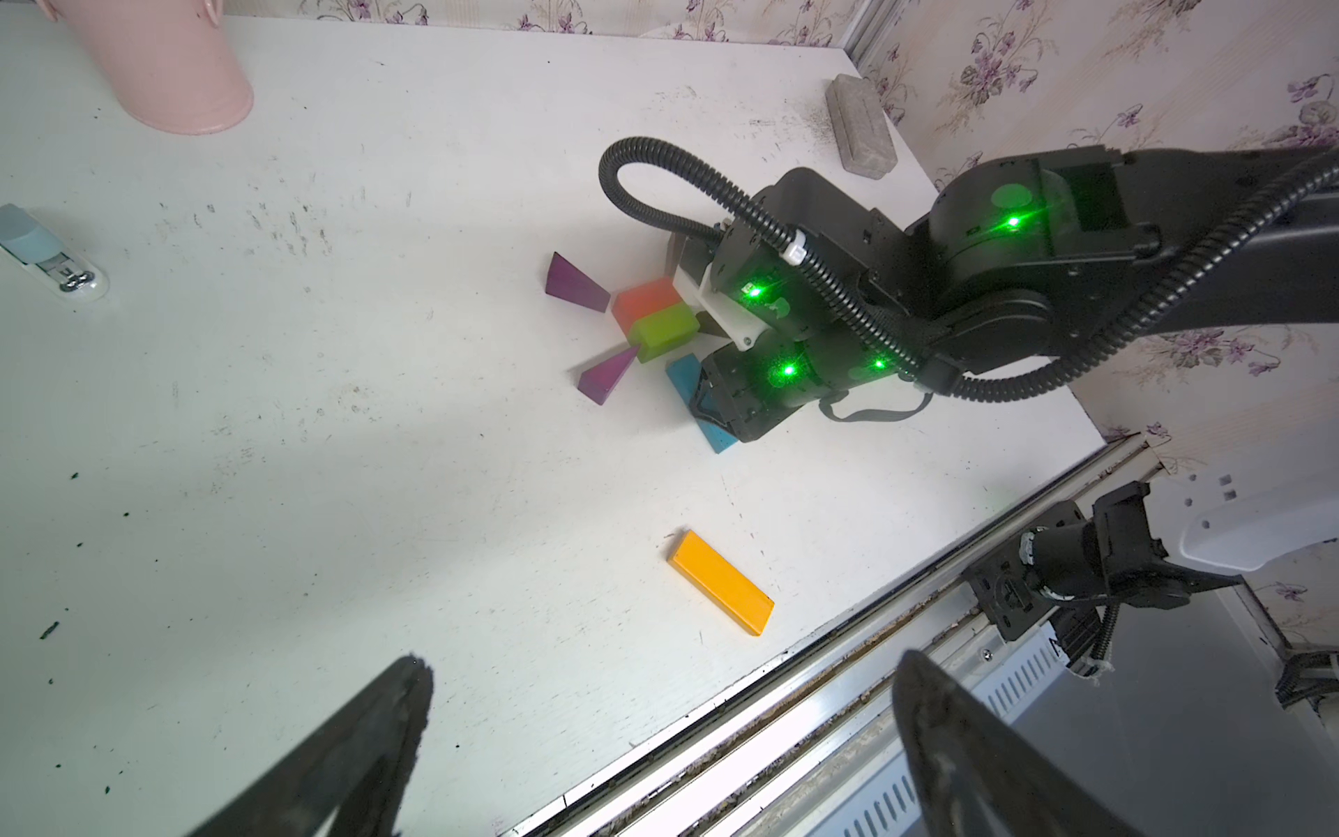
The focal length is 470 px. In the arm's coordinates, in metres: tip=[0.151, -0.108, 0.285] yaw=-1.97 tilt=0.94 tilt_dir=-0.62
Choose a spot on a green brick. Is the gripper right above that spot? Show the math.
Green brick: at (662, 329)
Going straight down, the gripper lands at: (548, 656)
Error right in the picture: about 0.076 m
Error up in the picture: about 0.254 m
Picture right, in the arm's axes = (cos(yaw), sin(yaw)) = (cos(-1.97), sin(-1.97)) = (-0.389, -0.921)
Picture up, in the arm's axes = (-sin(yaw), cos(yaw)) = (0.921, -0.389)
Move = error right * picture right + error up * picture up = 0.076 * (-0.389, -0.921) + 0.254 * (0.921, -0.389) = (0.204, -0.169) m
Goal = tip + move = (0.151, -0.108) + (0.204, -0.169) = (0.355, -0.277) m
Length of the move = sqrt(0.204^2 + (-0.169)^2) = 0.265 m
Lined up (within 0.02 m)? 0.265 >= 0.02, so no
